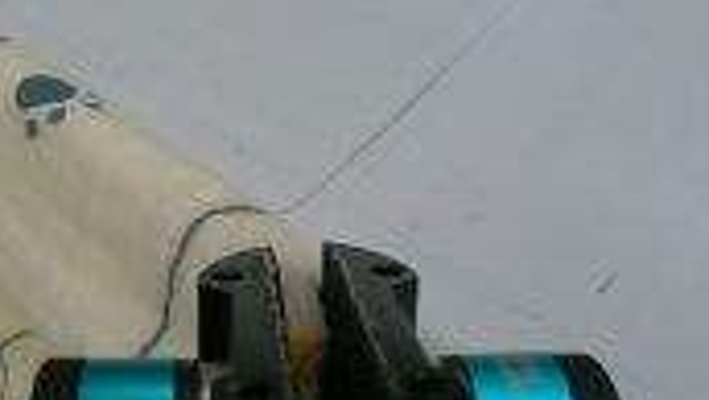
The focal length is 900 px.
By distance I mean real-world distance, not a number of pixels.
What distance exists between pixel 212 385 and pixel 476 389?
0.077ft

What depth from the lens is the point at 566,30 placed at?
0.687ft

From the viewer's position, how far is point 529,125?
0.19 m

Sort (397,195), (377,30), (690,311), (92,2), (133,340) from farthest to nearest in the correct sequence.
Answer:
(92,2)
(377,30)
(397,195)
(690,311)
(133,340)

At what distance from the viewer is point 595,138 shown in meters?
0.19

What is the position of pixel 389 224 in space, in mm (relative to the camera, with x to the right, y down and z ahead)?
(6, 5, 186)

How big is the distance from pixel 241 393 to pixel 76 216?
8.0cm

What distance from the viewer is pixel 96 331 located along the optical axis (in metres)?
0.14

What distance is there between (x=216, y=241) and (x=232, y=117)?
0.312 ft

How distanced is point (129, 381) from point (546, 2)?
0.16m

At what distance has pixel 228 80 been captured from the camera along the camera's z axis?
224 millimetres

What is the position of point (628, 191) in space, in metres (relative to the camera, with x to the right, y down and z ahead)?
(0.050, -0.001, 0.179)

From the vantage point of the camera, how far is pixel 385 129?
0.20 meters

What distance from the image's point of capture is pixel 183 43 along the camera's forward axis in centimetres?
23.8

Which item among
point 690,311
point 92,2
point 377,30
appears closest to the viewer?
point 690,311

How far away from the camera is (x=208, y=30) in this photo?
0.783 ft

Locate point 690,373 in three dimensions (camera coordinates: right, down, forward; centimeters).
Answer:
(5.3, 2.8, 15.4)

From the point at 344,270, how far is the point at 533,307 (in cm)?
7.7

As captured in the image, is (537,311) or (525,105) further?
(525,105)

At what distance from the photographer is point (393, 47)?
21.8 centimetres

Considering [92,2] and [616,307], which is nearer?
[616,307]

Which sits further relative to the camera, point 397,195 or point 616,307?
point 397,195

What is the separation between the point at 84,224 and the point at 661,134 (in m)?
0.11
